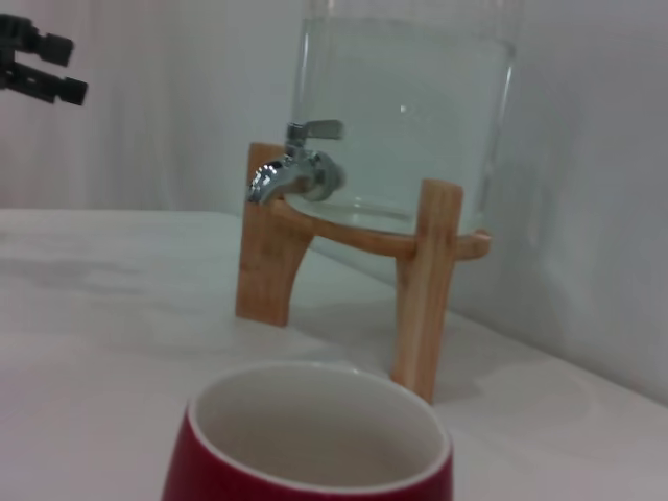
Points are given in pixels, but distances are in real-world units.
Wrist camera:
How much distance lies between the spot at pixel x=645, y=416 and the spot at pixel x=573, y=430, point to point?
I'd say 0.076 meters.
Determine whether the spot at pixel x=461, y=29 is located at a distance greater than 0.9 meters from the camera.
No
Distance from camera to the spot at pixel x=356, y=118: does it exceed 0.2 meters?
Yes
